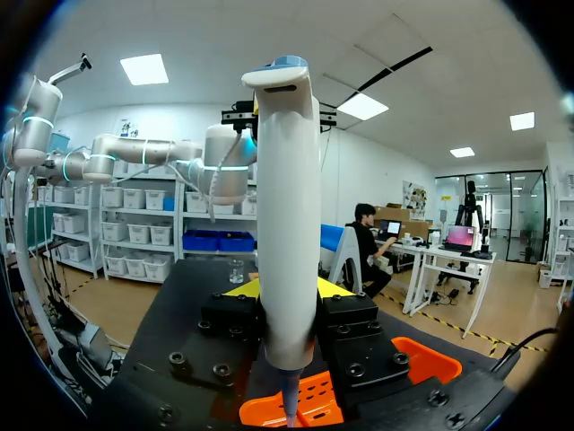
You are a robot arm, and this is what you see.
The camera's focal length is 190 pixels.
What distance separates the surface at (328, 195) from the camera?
Roughly 320.3 cm.
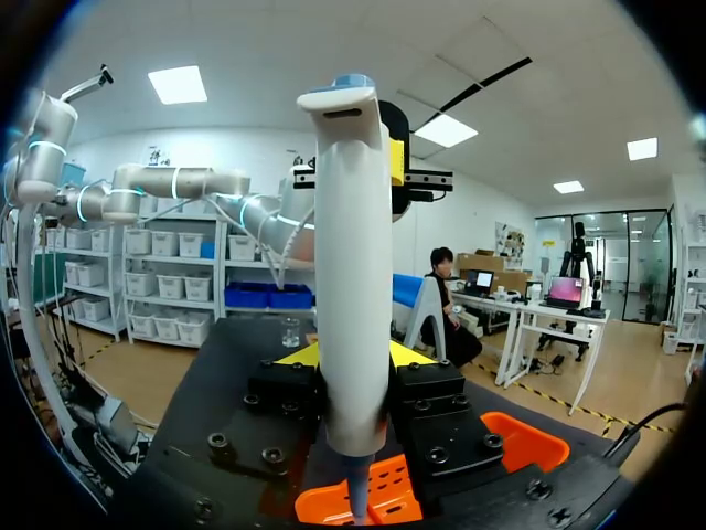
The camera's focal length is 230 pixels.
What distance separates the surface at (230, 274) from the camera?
Roughly 238.3 cm.
